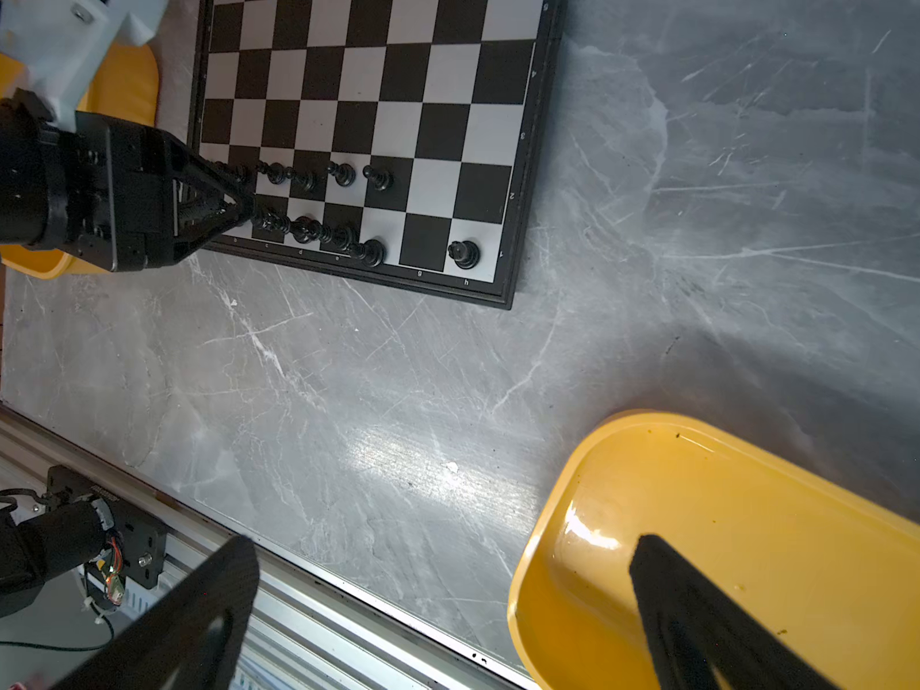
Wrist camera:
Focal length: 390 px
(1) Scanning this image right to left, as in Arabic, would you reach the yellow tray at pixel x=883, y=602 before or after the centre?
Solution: Before.
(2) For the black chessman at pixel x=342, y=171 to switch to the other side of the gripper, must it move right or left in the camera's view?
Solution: Right.
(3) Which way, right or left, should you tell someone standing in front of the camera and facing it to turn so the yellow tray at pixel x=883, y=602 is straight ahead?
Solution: Left.
